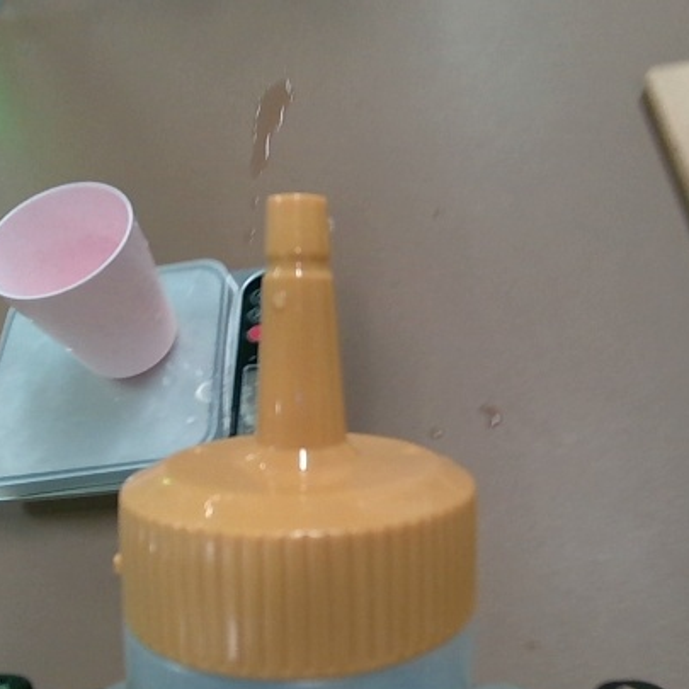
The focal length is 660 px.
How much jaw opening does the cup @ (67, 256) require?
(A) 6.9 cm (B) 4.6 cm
(A) 6.9 cm
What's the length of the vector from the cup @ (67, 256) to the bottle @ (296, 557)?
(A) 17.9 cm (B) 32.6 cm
(B) 32.6 cm
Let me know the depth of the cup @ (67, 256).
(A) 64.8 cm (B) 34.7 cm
(B) 34.7 cm
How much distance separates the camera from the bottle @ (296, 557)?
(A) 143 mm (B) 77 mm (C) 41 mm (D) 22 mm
(B) 77 mm
